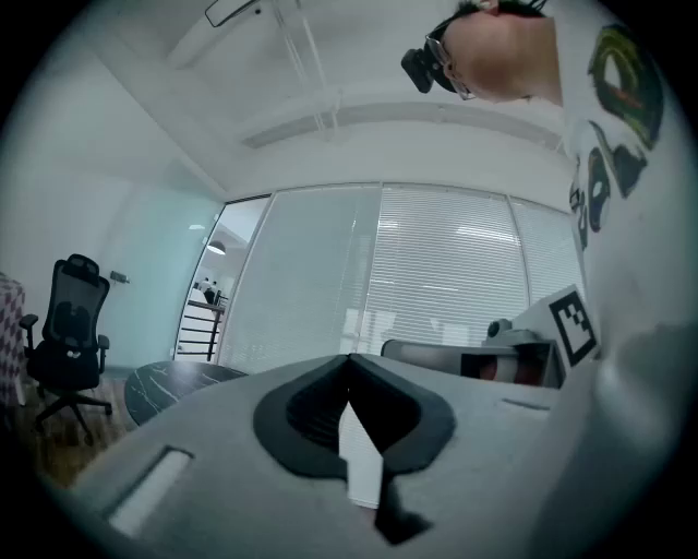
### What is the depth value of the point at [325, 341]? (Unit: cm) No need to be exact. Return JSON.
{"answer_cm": 101}

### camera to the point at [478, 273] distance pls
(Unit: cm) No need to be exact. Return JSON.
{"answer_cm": 90}

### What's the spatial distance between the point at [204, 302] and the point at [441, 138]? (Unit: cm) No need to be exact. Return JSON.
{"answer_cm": 377}

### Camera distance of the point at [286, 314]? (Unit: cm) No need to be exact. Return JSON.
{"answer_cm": 114}

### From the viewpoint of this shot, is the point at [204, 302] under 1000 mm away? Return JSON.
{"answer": false}

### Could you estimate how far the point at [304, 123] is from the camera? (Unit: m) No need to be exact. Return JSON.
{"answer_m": 1.87}

